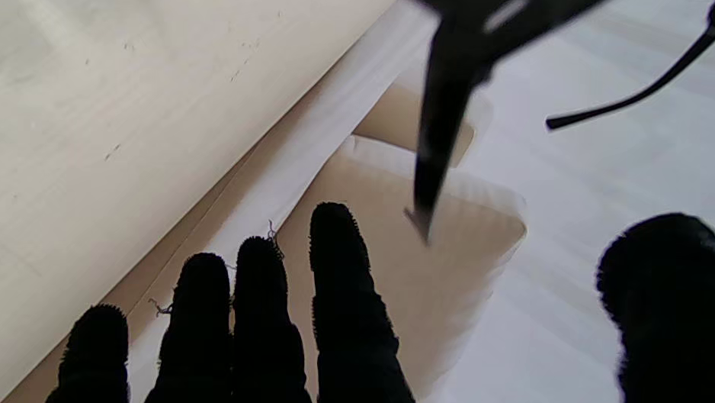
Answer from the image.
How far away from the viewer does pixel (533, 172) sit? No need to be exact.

52 centimeters.

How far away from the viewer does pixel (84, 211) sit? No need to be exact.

26 centimeters.

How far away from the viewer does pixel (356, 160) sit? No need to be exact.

48 centimeters.

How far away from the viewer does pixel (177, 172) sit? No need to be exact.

34 centimeters.

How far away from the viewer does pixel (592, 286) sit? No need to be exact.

48 centimeters.

